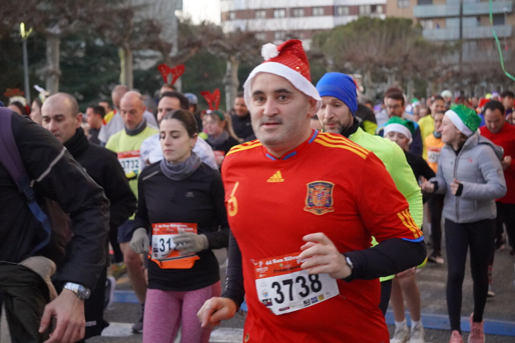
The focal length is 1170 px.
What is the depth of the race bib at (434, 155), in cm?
1170.0
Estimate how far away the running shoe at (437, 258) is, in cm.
1180.0
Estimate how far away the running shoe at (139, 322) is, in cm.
846.6
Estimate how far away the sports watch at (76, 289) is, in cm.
325.0
